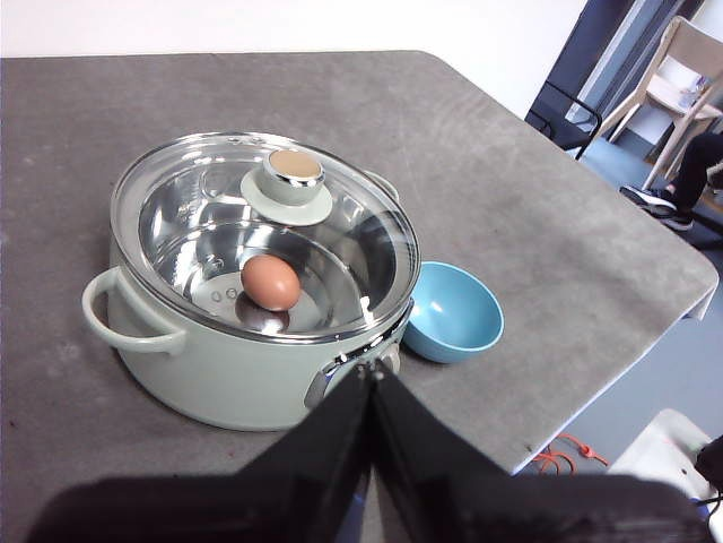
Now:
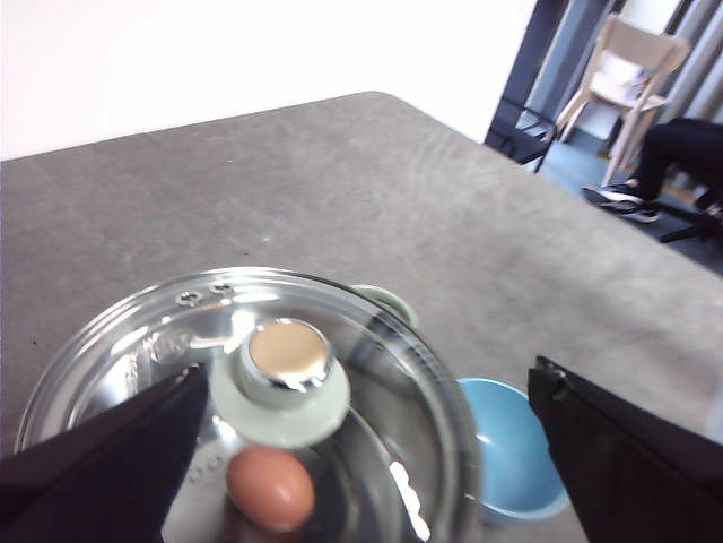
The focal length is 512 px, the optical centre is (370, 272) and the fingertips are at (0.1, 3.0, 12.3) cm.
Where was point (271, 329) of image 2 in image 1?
[287, 152]
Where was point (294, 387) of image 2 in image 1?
[293, 182]
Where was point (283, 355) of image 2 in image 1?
[291, 168]
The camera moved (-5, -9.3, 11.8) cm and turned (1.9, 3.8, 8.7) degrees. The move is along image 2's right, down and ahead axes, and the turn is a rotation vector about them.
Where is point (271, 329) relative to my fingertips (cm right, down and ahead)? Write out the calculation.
Same point in image 1: (287, 152)
Lens distortion: small
Corrected for the turn = (287, 152) rotated by (-1.9, -3.8, -8.7) degrees = (236, 185)
Parallax in y = 185 - 329 = -144 px
Pixels from centre = 185 - 272 = -87 px
Depth = (focal length * move down - pixels from centre * move ahead) / parallax = (512 * (-9.3) - (-87) * 11.8) / (-144) = (-4761.6 - (-1026.6)) / (-144) = -3735 / (-144) = 25.9 cm
Right of the camera = (x - centre x) * depth / focal length = (271 - 370) * 25.9 / 512 = -5.0 cm
Down from the camera = (y - centre y) * depth / focal length = (329 - 272) * 25.9 / 512 = 2.9 cm
From the fingertips = (right, down, depth) - fingertips = (-5.0, 2.9, 25.9) - (0.1, 3.0, 12.3) = (-5.1, -0.1, 13.6) cm
Would closing now pinch that exact spot? no
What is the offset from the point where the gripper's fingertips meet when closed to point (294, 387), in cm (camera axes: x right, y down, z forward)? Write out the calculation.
Same point in image 1: (293, 182)
Lens distortion: small
Corrected for the turn = (293, 182) rotated by (-1.9, -3.8, -8.7) degrees = (247, 214)
Parallax in y = 214 - 387 = -173 px
Pixels from centre = 214 - 272 = -58 px
Depth = (focal length * move down - pixels from centre * move ahead) / parallax = (512 * (-9.3) - (-58) * 11.8) / (-173) = (-4761.6 - (-684.4)) / (-173) = -4077.2 / (-173) = 23.6 cm
Right of the camera = (x - centre x) * depth / focal length = (294 - 370) * 23.6 / 512 = -3.5 cm
Down from the camera = (y - centre y) * depth / focal length = (387 - 272) * 23.6 / 512 = 5.3 cm
From the fingertips = (right, down, depth) - fingertips = (-3.5, 5.3, 23.6) - (0.1, 3.0, 12.3) = (-3.6, 2.3, 11.3) cm
Would closing now pinch that exact spot? no
